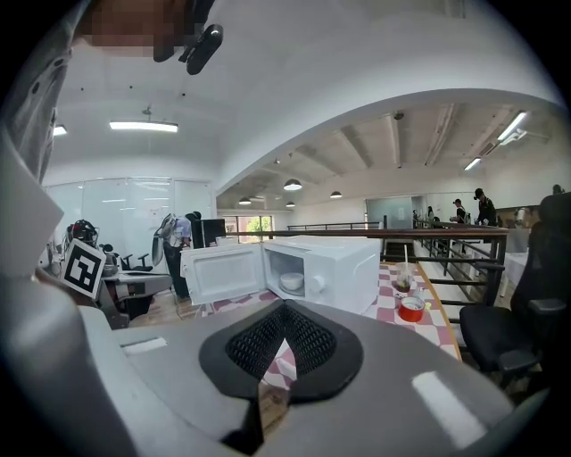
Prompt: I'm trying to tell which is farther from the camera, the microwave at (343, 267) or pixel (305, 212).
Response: Pixel (305, 212)

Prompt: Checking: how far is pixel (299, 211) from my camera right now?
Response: 21.2 ft

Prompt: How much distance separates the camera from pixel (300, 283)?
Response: 1.8 ft

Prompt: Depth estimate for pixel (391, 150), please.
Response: 11.7 ft

